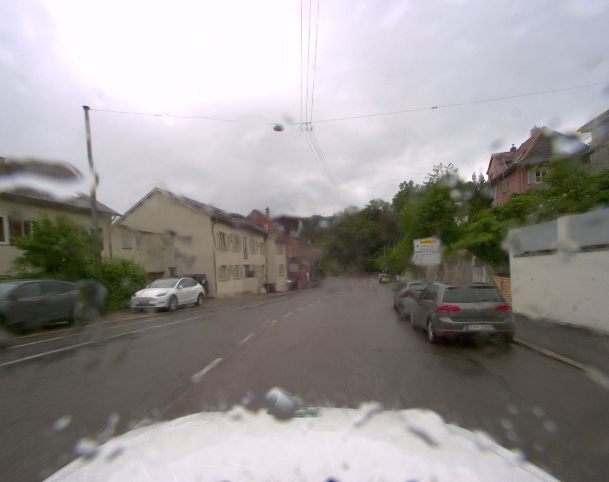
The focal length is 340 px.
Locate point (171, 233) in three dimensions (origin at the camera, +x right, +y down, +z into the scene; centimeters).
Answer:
(-1140, -56, 2841)

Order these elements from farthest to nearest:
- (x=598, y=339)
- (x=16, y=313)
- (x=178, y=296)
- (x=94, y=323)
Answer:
(x=178, y=296) > (x=94, y=323) > (x=16, y=313) > (x=598, y=339)

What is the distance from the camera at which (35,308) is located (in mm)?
8649

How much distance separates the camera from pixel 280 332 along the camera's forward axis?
9.32 m

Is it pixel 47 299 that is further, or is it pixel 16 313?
pixel 47 299

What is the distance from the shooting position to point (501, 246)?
17049 millimetres

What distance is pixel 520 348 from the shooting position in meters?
7.06

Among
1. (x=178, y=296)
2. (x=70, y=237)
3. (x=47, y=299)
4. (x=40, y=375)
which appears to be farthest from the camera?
(x=178, y=296)

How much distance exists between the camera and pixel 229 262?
100 ft

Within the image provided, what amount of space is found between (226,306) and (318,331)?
10326mm

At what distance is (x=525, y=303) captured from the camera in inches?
453

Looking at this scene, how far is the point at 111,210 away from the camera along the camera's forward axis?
896 inches

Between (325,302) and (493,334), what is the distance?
1328 cm

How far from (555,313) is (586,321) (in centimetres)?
128

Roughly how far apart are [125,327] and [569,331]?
40.4ft

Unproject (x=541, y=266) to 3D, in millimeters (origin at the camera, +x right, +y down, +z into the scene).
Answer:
(7142, 814, 10529)

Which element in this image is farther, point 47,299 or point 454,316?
point 47,299

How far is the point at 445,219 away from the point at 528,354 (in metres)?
30.5

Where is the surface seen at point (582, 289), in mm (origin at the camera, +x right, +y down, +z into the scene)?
(6954, 1245, 8744)

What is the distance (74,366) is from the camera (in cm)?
557

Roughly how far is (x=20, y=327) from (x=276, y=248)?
33.3m

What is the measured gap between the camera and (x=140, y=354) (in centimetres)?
637

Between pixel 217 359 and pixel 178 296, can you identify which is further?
pixel 178 296
